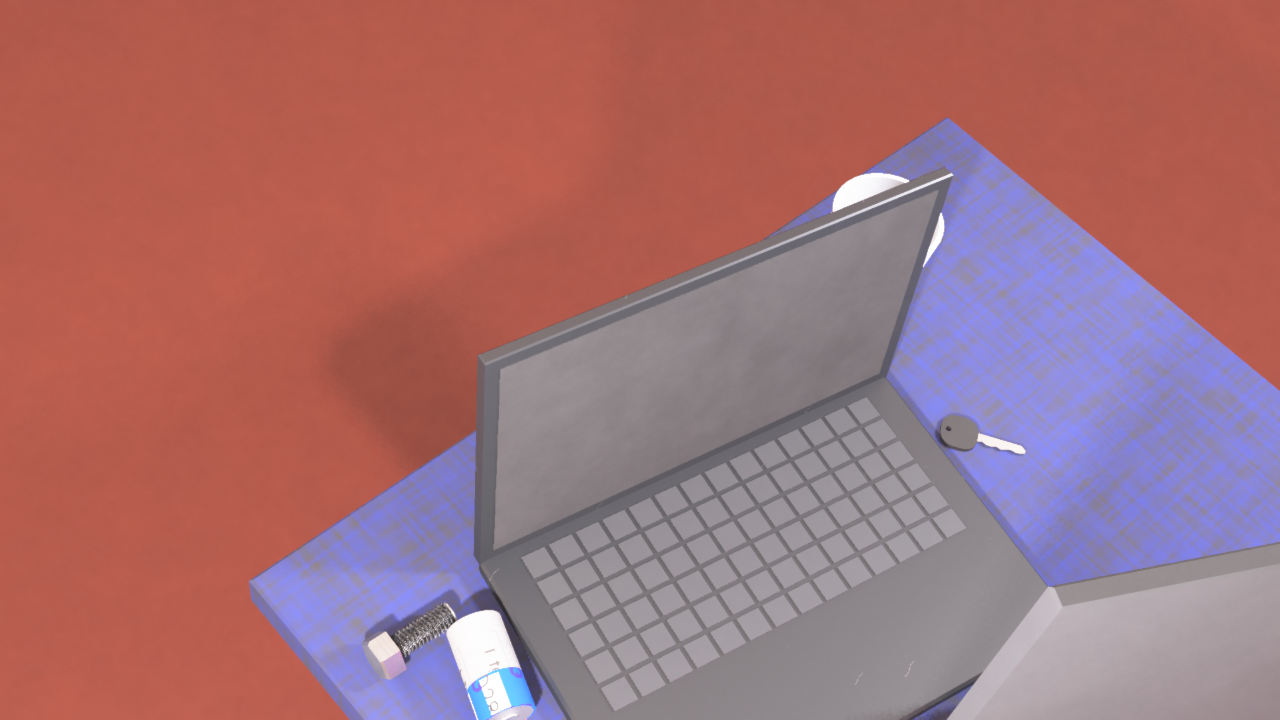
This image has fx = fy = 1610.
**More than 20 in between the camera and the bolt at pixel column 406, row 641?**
yes

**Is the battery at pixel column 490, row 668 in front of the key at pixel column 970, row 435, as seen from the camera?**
yes

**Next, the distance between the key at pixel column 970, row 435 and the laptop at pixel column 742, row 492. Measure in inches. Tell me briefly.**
Best guess: 6.8 in.

